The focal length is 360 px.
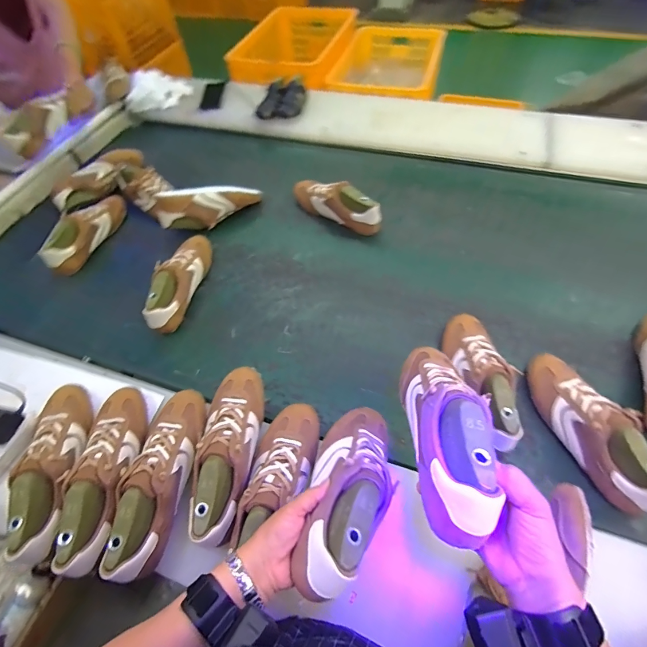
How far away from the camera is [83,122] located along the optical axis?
3.561 feet

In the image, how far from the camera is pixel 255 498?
466 millimetres

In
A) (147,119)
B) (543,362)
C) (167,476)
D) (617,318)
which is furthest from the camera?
(147,119)

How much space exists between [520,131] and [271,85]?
2.475ft

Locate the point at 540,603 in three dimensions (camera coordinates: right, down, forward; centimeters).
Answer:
(17.6, 22.7, 29.4)

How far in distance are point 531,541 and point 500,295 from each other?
0.584 metres

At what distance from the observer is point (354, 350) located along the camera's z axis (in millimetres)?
735

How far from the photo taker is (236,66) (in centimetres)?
149.5

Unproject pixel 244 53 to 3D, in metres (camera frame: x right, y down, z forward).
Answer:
(-0.334, -1.144, 1.535)

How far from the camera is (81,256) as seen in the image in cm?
91.5

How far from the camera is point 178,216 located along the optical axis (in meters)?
0.892

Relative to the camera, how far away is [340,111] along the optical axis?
109.2 cm

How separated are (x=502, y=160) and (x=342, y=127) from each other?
1.560 feet

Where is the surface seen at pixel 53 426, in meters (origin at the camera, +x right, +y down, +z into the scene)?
(-0.425, 0.163, 0.570)

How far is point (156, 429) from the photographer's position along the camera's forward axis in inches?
22.17

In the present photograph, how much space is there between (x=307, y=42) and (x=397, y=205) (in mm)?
1403

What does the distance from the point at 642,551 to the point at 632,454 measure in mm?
125

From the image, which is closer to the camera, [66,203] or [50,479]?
[50,479]

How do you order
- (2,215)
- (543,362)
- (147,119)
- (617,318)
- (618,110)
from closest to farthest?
(543,362), (617,318), (2,215), (147,119), (618,110)

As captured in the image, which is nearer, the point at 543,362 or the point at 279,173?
the point at 543,362

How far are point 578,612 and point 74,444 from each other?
0.652 metres

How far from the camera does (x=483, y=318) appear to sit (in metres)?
0.770

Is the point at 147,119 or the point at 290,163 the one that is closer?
the point at 290,163
